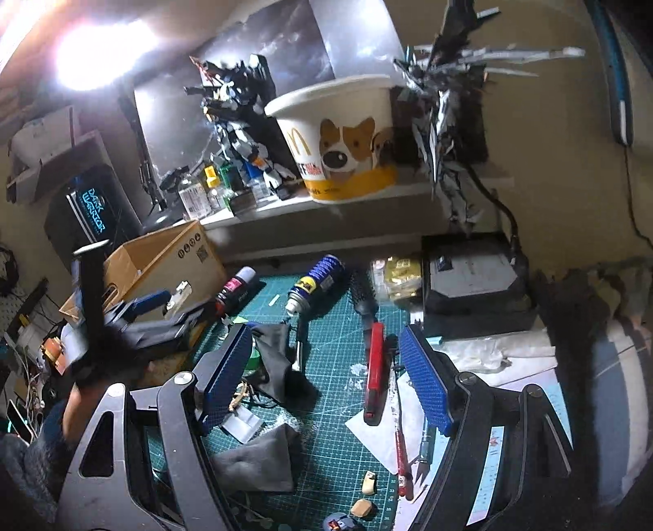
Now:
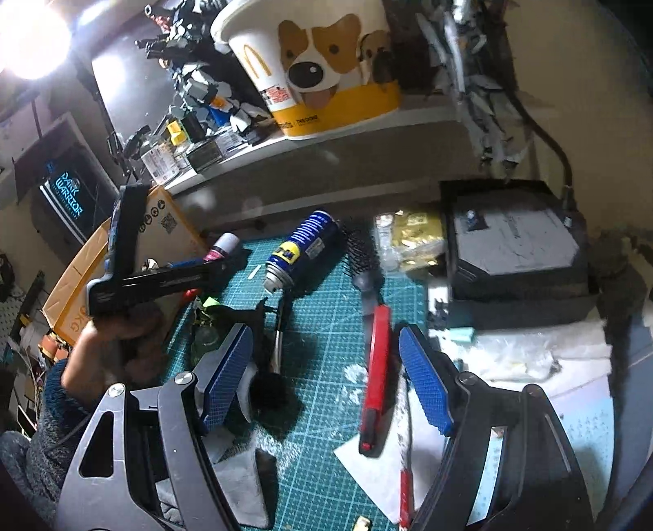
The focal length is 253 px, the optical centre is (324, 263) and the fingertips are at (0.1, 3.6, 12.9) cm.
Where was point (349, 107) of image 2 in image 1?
[361, 184]
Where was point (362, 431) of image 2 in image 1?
[365, 405]
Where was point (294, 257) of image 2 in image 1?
[311, 289]
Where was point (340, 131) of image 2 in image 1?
[354, 200]
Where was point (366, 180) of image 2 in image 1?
[365, 233]
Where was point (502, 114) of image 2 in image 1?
[465, 188]
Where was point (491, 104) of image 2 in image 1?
[458, 181]
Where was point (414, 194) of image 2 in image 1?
[401, 245]
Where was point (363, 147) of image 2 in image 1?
[366, 210]
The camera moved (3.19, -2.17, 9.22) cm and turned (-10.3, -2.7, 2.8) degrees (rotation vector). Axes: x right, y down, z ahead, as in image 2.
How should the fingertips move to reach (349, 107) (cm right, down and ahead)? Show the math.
In image 1: (361, 184)
Lens distortion: noticeable, but triangulation still works here
With the camera's turn undone = (361, 184) rotated by (10.3, 2.7, -2.8) degrees = (371, 127)
Disparity in x = 371 - 349 = 22 px
Pixels from centre = 371 - 324 = 47 px
Depth = (focal length * move right - pixels from centre * move ahead) / disparity = (253 * 3.19 - 47 * 9.22) / 22 = (807.07 - 433.34) / 22 = 373.73 / 22 = 17.0 cm
Right of the camera ~ 1.9 cm
Down from the camera ~ -12.2 cm
From the fingertips = (right, down, depth) - fingertips = (1.9, -12.2, 17.0) - (0.1, 3.6, 12.9) = (1.8, -15.8, 4.1) cm
Between the fingers? no
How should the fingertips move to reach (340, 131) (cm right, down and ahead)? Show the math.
In image 1: (354, 200)
Lens distortion: noticeable, but triangulation still works here
With the camera's turn undone = (354, 200) rotated by (10.3, 2.7, -2.8) degrees = (364, 146)
Disparity in x = 364 - 340 = 24 px
Pixels from centre = 364 - 324 = 40 px
Depth = (focal length * move right - pixels from centre * move ahead) / disparity = (253 * 3.19 - 40 * 9.22) / 24 = (807.07 - 368.8) / 24 = 438.27 / 24 = 18.3 cm
Right of the camera ~ 1.3 cm
Down from the camera ~ -10.6 cm
From the fingertips = (right, down, depth) - fingertips = (1.3, -10.6, 18.3) - (0.1, 3.6, 12.9) = (1.2, -14.2, 5.4) cm
Between the fingers? no
